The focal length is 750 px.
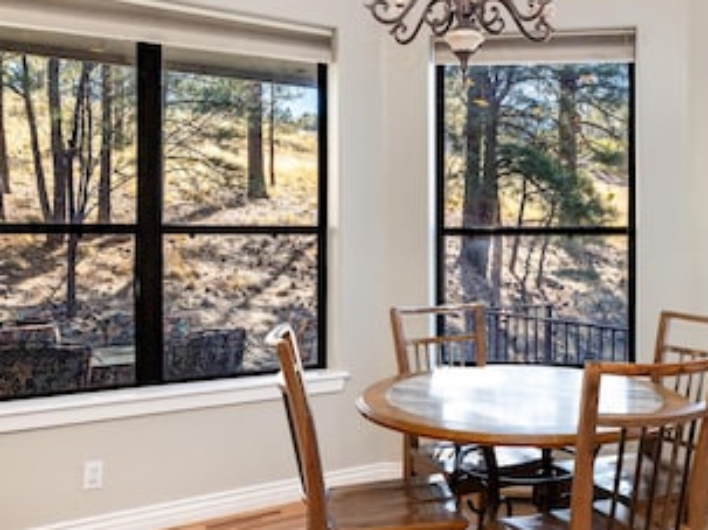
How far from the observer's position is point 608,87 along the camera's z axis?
3753 mm

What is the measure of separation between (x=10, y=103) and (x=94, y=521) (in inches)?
71.9

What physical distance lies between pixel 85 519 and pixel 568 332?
95.6 inches

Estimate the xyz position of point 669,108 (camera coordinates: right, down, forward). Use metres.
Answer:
(1.58, -0.79, 3.55)

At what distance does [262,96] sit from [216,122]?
28cm

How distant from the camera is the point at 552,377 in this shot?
2.84 meters

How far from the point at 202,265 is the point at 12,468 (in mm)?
1147

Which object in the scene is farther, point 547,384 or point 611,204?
point 611,204

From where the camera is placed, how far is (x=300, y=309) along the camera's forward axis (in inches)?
158

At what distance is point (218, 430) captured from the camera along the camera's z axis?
3713 mm

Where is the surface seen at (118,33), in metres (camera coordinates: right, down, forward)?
(-1.03, -1.03, 3.49)

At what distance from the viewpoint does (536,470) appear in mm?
2752

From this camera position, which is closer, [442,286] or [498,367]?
[498,367]

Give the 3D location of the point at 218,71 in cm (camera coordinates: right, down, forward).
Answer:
(-64, -95, 377)

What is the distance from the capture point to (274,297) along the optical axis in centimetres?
395

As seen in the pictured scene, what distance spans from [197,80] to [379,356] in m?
1.66

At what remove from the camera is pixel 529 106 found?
12.8ft

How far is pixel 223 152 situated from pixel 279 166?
29 centimetres

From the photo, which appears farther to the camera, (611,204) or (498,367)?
(611,204)

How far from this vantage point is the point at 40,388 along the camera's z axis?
3.51 m

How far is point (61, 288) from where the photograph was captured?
3548 millimetres
